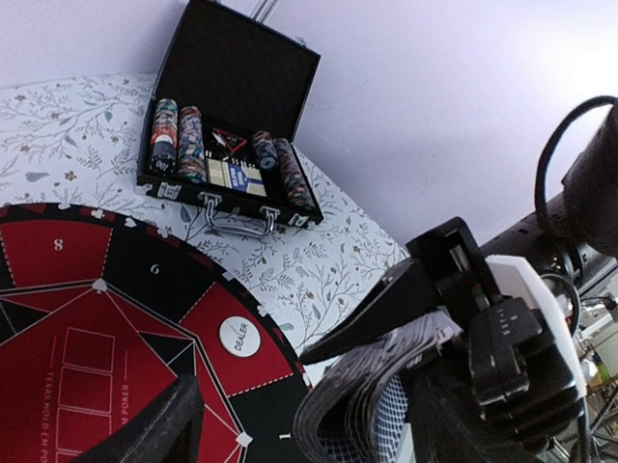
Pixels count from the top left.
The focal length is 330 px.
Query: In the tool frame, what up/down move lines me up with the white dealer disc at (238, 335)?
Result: down 16.3 centimetres
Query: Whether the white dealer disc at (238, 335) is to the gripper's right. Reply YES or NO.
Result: NO
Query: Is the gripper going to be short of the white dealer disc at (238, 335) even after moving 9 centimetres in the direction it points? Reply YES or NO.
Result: YES
